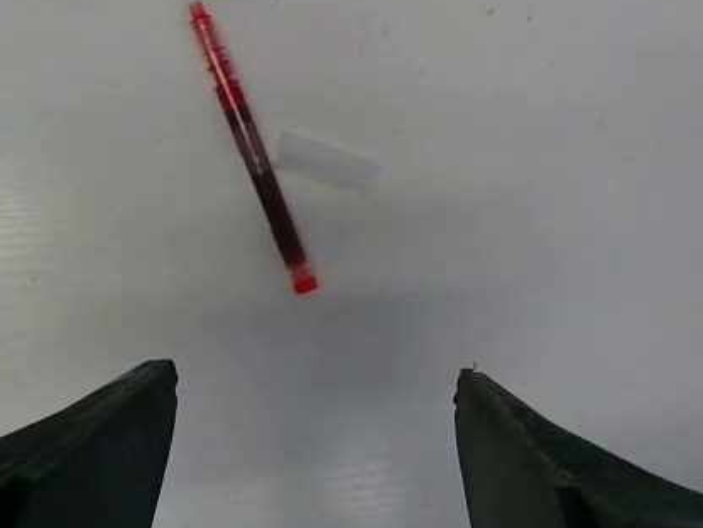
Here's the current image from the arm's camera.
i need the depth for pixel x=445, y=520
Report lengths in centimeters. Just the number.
30
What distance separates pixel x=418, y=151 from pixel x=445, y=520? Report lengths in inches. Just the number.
6
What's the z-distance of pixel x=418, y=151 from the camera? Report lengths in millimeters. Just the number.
286
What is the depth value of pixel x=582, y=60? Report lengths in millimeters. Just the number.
312
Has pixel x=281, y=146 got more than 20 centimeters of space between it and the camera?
yes
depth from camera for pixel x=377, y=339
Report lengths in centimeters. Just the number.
28
